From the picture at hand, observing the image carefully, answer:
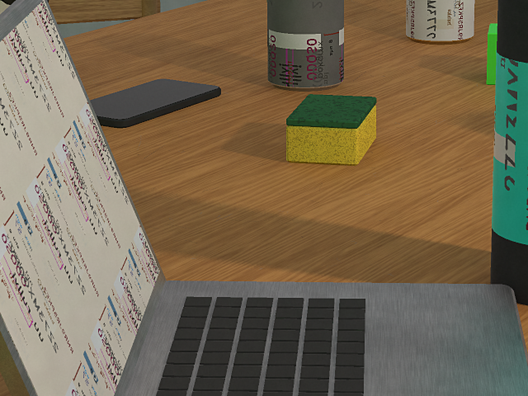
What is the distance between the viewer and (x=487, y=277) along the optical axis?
3.855 ft

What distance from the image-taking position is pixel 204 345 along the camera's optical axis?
1.027 m

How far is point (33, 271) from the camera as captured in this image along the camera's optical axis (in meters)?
0.874

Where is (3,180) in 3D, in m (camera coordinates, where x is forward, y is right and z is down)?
(0.879, -0.129, -0.009)

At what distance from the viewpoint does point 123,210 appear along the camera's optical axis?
1.093 metres

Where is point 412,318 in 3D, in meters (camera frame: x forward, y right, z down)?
(1.066, 0.089, 0.072)

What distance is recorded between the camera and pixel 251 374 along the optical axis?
980 mm

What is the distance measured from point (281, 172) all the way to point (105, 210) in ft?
1.302

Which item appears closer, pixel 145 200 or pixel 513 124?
pixel 513 124

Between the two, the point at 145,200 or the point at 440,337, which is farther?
the point at 145,200

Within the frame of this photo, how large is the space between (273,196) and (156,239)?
13.5 cm

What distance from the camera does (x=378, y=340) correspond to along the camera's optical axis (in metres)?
1.032

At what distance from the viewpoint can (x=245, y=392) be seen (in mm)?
957

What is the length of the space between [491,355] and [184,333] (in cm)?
17.9

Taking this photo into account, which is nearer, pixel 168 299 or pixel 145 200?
pixel 168 299

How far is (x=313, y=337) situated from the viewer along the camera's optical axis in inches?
40.78

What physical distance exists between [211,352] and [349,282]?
0.482 ft
